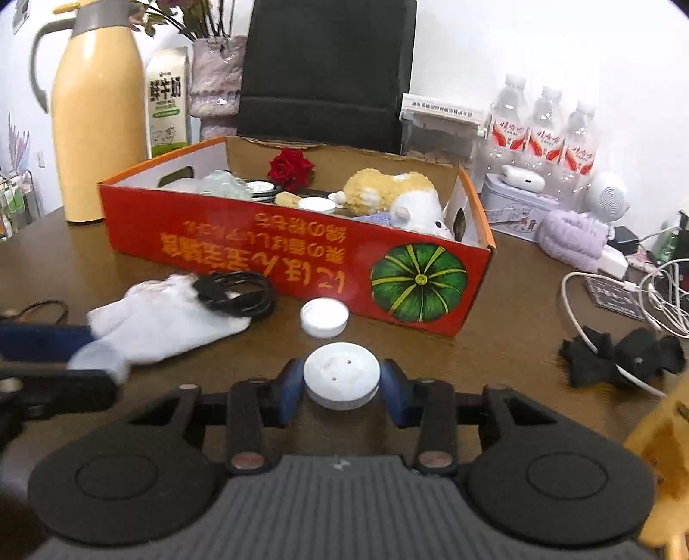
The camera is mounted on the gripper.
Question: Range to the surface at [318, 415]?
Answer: 14.2 centimetres

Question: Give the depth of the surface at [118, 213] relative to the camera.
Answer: 22.3 centimetres

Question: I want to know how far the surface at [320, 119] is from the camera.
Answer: 41.1 centimetres

